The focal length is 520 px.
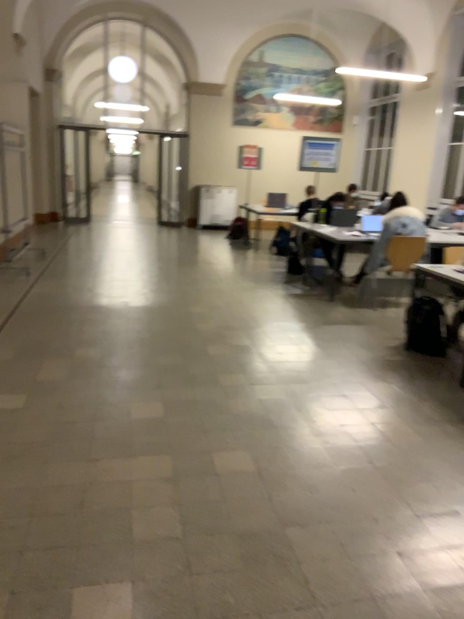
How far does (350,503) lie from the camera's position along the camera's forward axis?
227cm

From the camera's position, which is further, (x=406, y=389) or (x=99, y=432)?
(x=406, y=389)

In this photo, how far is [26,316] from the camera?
4520mm

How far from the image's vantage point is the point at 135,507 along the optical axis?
2139 mm

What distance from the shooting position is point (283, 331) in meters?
4.59

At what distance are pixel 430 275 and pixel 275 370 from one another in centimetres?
162

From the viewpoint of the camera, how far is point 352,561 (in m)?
1.93

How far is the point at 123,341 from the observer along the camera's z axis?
13.3 feet

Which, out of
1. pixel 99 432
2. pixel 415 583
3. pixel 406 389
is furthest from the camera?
pixel 406 389

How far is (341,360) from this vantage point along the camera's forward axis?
3.98 meters

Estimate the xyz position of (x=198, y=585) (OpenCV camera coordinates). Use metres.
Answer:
(-0.11, 0.97, 1.77)

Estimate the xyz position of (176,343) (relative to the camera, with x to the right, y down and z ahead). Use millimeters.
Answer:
(-432, 321, 4094)

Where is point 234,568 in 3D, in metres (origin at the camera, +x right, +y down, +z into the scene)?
(0.01, 0.95, 1.85)

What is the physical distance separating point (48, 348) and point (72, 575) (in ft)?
7.53

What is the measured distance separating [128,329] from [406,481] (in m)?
2.61

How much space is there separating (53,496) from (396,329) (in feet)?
11.7

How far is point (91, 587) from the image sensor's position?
173cm

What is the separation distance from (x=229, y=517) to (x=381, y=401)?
1.55 metres

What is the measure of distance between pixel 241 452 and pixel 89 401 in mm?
1002

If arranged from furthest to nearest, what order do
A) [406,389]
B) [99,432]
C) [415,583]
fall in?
[406,389], [99,432], [415,583]

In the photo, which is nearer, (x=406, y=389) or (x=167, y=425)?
(x=167, y=425)

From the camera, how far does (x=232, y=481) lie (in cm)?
237
